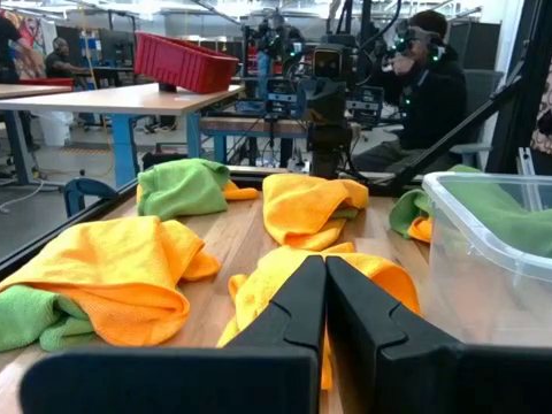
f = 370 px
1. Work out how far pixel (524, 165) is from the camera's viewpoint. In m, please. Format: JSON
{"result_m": 0.673}
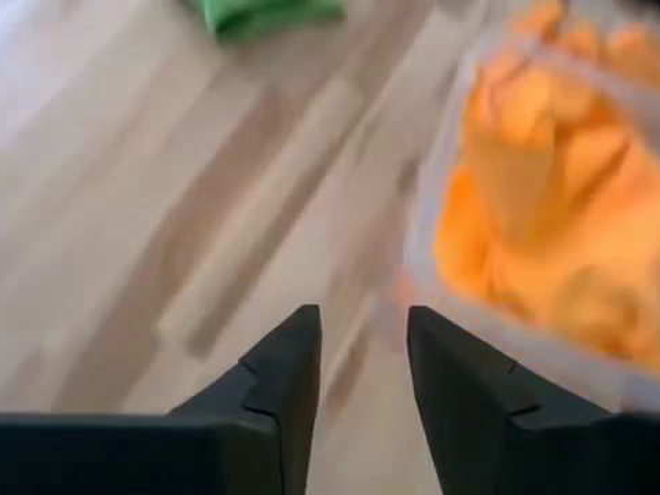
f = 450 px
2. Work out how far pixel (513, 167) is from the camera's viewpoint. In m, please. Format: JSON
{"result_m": 0.231}
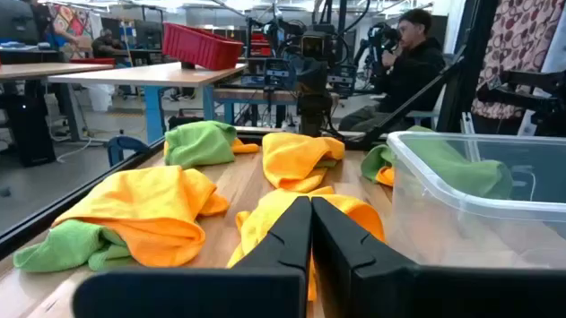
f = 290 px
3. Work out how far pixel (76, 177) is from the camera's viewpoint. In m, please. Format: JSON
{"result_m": 2.637}
